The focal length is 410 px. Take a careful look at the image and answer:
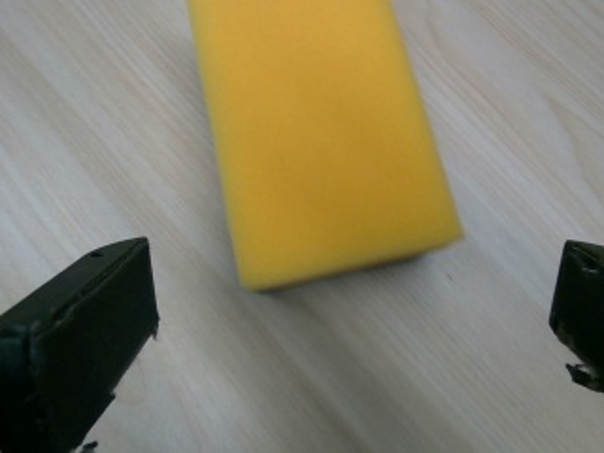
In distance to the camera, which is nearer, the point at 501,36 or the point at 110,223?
the point at 110,223

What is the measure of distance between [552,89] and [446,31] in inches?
2.04

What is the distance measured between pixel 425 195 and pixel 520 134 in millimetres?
78

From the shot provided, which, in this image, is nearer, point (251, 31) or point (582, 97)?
point (251, 31)

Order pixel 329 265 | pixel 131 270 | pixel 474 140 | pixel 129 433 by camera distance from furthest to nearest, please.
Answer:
pixel 474 140
pixel 129 433
pixel 329 265
pixel 131 270

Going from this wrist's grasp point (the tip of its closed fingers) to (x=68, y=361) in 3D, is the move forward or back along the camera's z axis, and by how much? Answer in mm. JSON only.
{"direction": "back", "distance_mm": 49}

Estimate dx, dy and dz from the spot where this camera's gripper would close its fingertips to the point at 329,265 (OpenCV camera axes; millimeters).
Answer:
(-5, 4, 3)

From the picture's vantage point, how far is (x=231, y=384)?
143mm

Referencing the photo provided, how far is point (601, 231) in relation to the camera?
158 millimetres

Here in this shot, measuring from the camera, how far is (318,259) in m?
0.114

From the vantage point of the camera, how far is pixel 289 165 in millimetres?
119

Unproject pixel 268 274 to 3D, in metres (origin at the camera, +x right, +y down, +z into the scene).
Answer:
(-0.009, 0.013, 0.114)

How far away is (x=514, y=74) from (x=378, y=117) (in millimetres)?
91

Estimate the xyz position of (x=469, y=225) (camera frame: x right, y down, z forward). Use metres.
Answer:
(0.065, 0.000, 0.157)

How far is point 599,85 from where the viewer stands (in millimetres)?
171

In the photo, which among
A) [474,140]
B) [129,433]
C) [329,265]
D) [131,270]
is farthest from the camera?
[474,140]

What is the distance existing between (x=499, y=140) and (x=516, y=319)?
0.072 m

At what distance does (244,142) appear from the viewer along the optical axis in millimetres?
120

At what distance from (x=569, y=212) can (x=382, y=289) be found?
0.082 meters

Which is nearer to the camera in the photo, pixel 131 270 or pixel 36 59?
pixel 131 270

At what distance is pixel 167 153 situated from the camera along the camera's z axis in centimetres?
16.1

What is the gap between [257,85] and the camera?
4.85 inches

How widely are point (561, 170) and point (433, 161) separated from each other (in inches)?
3.11

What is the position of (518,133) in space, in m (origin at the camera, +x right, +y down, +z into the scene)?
(0.090, -0.039, 0.166)

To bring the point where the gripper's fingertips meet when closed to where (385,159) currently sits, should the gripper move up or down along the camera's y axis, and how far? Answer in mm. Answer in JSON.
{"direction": "up", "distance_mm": 26}

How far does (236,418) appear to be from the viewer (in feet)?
0.462

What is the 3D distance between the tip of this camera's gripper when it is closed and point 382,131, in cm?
3.8
